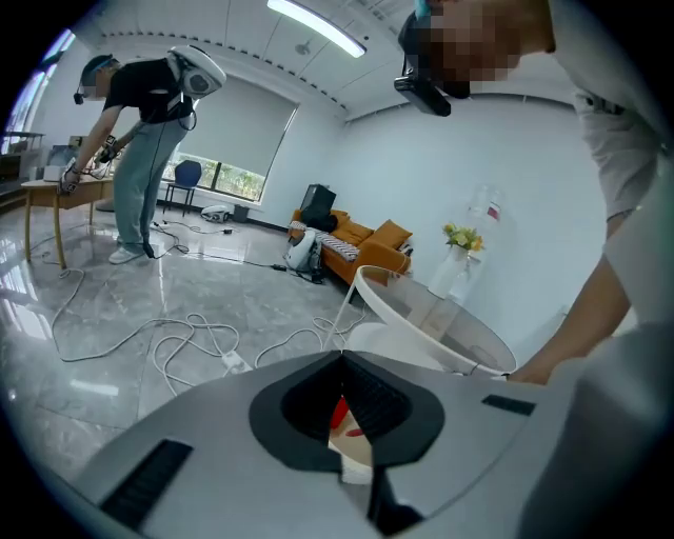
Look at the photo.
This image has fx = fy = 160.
the spot at pixel (251, 327) vs the spot at pixel (292, 314), which is further away The spot at pixel (292, 314) is deeper.
Say the depth of the spot at pixel (249, 216). It's roughly 2.631 m from the lens.
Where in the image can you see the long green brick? I don't see a long green brick.
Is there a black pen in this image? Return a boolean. False
Where in the image do you see an orange sofa, and how far from the camera (in m)? (364, 247), 1.167 m
How much distance lies between the round white table at pixel (421, 316) and the spot at pixel (284, 187), point to point? Best guess: 3.212 m.
